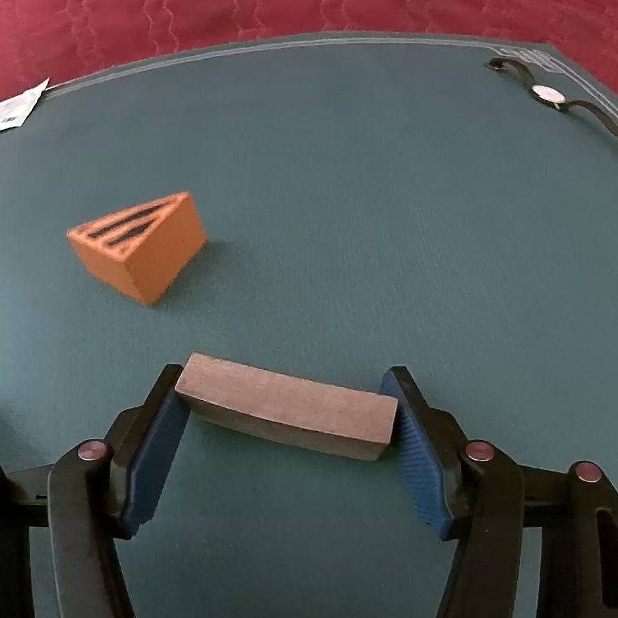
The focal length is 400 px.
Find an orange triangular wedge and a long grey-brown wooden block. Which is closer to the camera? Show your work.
Orange triangular wedge: pixel (148, 252), depth ≈ 14.8 cm
Long grey-brown wooden block: pixel (290, 412), depth ≈ 9.8 cm
Depths: 9.8 < 14.8
Answer: long grey-brown wooden block
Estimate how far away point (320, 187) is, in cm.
20.0
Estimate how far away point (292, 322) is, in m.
0.15
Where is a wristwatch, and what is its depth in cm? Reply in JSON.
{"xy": [553, 97], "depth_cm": 24.4}
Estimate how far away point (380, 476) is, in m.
0.11
